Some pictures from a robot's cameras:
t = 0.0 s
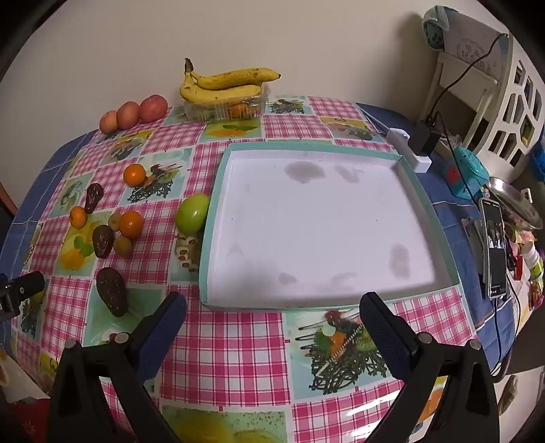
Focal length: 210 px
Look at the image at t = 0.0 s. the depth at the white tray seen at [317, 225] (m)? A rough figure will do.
about 0.24 m

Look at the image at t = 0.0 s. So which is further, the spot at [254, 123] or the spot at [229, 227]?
the spot at [254, 123]

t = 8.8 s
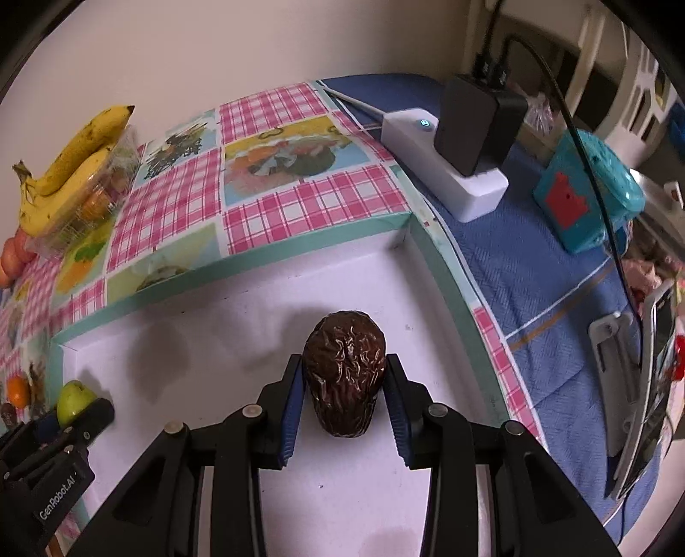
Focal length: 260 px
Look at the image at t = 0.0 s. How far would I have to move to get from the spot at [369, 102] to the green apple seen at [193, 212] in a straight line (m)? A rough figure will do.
about 0.59 m

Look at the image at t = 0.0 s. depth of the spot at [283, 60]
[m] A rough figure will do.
about 0.39 m

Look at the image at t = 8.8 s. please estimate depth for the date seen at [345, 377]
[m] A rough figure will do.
about 0.10 m

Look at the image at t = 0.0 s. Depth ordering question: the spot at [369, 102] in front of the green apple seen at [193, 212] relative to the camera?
no

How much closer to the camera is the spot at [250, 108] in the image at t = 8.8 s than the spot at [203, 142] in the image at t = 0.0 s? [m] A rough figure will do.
0.08 m

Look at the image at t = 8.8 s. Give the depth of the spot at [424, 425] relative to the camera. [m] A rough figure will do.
about 0.07 m

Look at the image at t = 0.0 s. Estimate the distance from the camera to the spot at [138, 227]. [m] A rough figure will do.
about 0.22 m

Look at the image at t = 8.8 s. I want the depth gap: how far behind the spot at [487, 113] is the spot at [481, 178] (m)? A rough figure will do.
about 0.05 m

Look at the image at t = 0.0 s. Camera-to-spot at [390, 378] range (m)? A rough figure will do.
about 0.15 m

